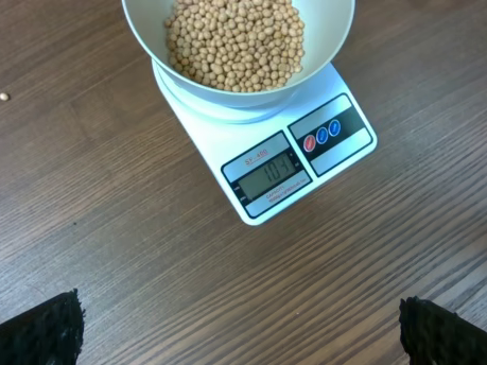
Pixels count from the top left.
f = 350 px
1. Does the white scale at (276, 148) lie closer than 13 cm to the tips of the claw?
No.
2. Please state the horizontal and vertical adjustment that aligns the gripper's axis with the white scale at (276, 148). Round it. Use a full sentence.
The alignment correction needed for the white scale at (276, 148) in the gripper frame is 2 cm to the right and 3 cm down.
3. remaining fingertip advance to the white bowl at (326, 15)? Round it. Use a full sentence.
To be level with the white bowl, the gripper must still advance 24 cm.
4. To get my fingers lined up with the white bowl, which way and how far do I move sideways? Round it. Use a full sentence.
Measured left/right from the fingertips, the white bowl sits 6 cm to the right.
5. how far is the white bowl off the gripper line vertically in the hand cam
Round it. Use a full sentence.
Looking through the wrist camera, the vertical separation between the gripper's forward line and the white bowl is 8 cm up.
